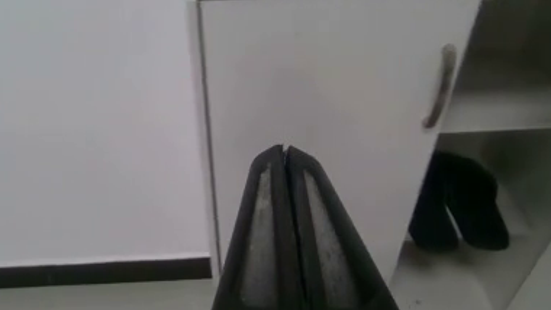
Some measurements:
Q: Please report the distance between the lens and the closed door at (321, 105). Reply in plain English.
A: Approximately 0.538 metres.
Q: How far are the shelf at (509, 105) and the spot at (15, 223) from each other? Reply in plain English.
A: It's about 1.009 metres.
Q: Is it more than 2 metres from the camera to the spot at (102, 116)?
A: No
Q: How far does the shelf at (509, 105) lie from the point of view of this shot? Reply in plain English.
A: 0.738 metres or so.
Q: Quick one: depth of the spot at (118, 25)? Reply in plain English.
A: The depth is 0.774 metres.
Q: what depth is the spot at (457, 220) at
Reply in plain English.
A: Maybe 0.875 metres.
